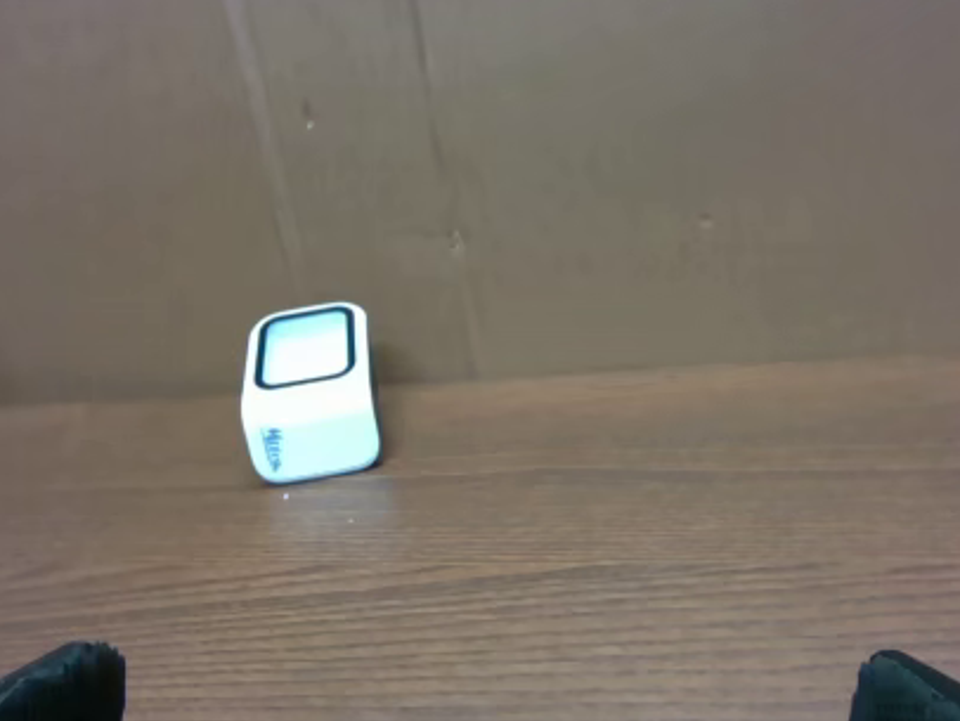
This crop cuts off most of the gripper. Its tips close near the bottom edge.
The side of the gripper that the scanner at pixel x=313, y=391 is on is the left.
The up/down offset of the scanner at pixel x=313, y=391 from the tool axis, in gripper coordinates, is 13.4 centimeters down.
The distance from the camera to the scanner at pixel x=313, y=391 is 51.6 centimeters.
